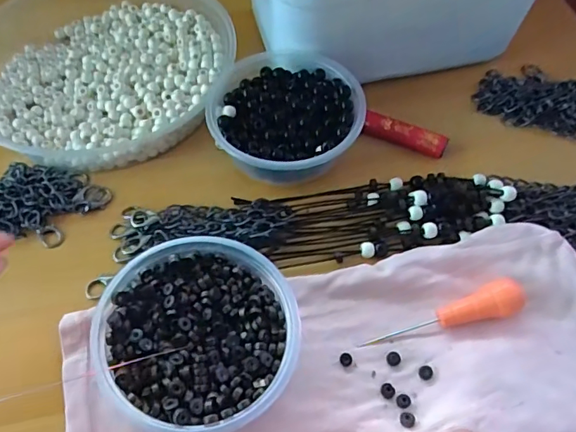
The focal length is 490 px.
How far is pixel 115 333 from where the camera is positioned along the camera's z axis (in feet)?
0.87

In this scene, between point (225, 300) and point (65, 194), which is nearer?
point (225, 300)

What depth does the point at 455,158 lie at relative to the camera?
0.39m

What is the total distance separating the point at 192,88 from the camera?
1.265ft

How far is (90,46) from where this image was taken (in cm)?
44.0

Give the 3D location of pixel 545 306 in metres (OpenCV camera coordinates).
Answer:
(0.157, 0.056, 0.316)

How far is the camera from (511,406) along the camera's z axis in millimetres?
286

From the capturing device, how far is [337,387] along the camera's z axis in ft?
0.95

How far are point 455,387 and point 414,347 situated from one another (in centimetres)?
3.1

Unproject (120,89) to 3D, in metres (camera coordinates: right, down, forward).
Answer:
(-0.139, -0.104, 0.395)

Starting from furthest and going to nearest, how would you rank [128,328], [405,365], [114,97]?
[114,97], [405,365], [128,328]

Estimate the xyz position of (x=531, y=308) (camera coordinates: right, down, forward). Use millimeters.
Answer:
(149, 57, 316)

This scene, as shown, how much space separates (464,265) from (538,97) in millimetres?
173

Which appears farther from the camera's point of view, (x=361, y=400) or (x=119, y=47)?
(x=119, y=47)

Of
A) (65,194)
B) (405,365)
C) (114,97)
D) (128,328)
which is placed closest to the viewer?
(128,328)

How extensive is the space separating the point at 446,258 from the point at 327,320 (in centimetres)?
8.6

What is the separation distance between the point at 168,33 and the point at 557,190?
0.34 meters

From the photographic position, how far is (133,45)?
426mm

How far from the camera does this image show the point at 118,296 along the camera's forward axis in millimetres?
270

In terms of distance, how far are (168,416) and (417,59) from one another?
33.2 cm

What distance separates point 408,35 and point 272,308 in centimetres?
24.8

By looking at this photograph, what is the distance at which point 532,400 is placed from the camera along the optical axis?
289 millimetres

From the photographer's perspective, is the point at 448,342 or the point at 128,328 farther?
the point at 448,342
